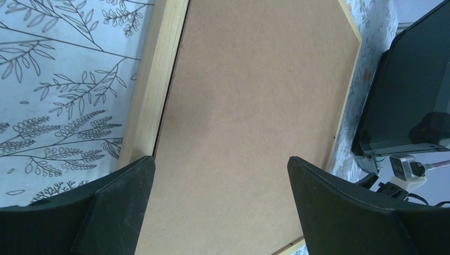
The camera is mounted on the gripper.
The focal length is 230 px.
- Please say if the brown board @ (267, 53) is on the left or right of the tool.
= right
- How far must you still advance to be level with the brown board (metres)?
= 0.136
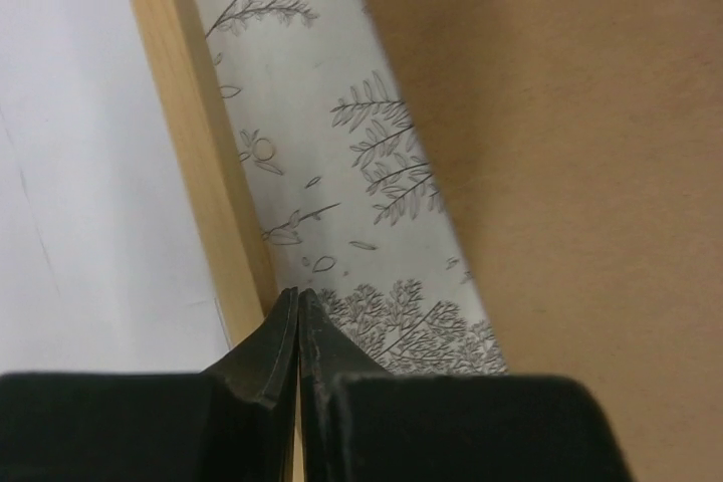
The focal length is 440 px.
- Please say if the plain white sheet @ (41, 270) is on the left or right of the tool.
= left
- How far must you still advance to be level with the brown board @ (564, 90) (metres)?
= 0.024
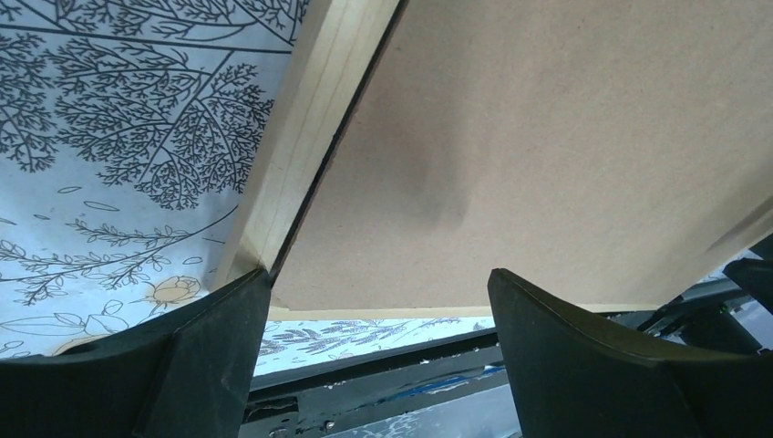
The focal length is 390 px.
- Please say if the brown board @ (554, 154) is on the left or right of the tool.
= right
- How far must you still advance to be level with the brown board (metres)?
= 0.043
